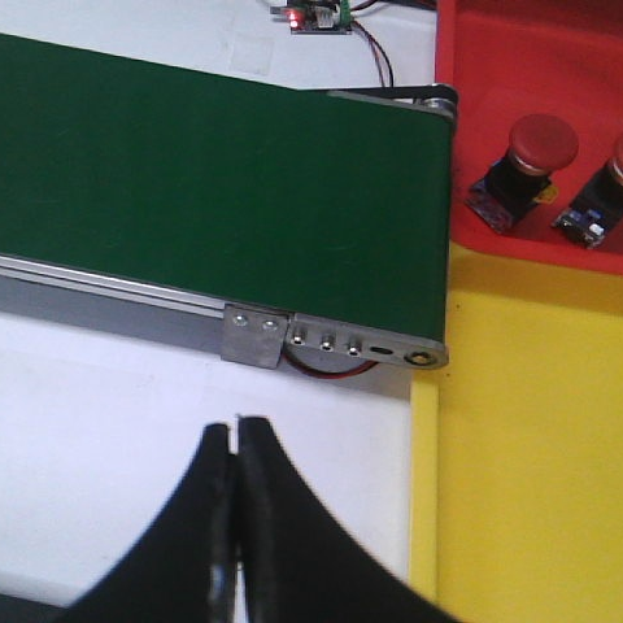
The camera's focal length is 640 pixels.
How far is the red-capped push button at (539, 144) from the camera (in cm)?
35.2
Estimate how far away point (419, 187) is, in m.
0.358
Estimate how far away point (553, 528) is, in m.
0.342
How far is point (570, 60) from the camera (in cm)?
50.1
